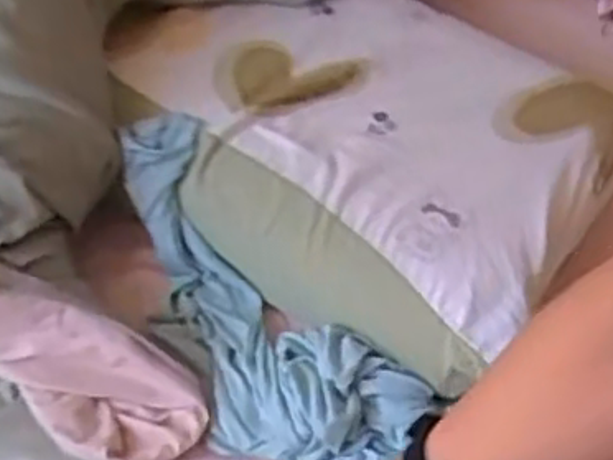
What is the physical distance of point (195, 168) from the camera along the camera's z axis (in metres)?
0.81

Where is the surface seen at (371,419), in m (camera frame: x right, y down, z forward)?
(0.050, 0.147, 0.733)

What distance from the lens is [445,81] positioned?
0.84m

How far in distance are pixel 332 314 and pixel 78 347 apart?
8.31 inches

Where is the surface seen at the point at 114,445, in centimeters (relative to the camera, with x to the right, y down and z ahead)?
(-15.3, 17.2, 73.5)

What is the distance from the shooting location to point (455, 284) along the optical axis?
719 millimetres

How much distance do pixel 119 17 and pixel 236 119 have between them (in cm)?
19.1

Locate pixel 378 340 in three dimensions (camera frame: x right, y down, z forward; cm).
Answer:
(5.7, 8.8, 74.8)

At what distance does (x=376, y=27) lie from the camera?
0.88 meters

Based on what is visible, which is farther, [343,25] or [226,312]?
[343,25]

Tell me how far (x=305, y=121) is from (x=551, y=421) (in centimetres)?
44.1

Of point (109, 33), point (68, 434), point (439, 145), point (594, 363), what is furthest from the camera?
point (109, 33)

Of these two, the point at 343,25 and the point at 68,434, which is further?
the point at 343,25

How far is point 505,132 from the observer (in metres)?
0.81

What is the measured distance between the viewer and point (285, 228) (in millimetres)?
758

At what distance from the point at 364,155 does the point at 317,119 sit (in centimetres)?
6.1

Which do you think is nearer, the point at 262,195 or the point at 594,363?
the point at 594,363

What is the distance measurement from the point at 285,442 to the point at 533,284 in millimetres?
227

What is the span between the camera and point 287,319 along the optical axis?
0.81m

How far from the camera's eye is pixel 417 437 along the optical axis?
1.714 feet

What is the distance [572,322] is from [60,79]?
1.805 ft

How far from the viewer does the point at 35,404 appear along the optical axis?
74.9cm

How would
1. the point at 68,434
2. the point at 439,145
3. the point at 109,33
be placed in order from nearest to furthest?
1. the point at 68,434
2. the point at 439,145
3. the point at 109,33
